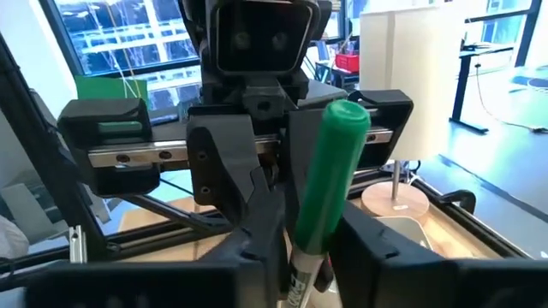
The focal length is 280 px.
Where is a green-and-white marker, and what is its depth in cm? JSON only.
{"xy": [345, 125], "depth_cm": 6.0}
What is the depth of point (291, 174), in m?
0.126
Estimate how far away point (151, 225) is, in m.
0.635
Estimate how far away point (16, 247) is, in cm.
106.7
